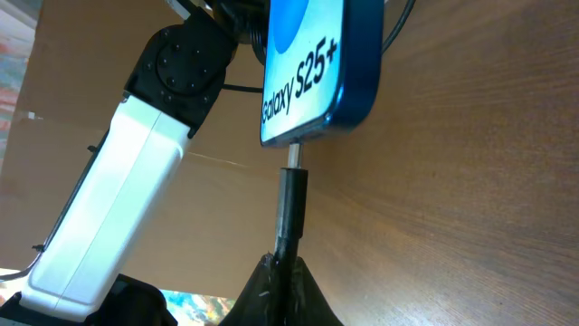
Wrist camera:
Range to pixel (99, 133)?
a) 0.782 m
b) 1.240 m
a
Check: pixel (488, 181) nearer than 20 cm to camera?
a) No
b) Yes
a
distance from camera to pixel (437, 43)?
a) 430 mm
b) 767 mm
a
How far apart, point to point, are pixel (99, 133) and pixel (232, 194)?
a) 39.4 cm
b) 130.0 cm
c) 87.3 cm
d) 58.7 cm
a
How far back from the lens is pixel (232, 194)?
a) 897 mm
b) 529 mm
a
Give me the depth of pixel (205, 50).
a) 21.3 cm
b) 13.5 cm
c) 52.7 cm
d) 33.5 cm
a
